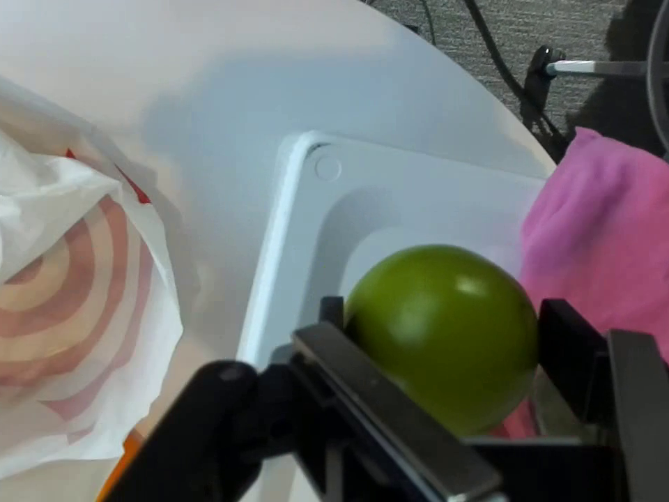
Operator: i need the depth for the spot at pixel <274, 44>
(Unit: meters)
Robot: Approximately 0.413 meters.
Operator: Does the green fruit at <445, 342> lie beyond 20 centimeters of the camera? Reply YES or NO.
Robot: NO
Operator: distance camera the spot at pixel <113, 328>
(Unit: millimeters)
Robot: 430 millimeters, roughly.
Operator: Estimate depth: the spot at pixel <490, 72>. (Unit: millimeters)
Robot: About 1194 millimeters.
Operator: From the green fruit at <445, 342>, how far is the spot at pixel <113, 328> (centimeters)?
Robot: It comes to 36.0 centimeters.
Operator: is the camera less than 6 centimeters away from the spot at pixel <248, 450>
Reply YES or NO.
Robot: NO
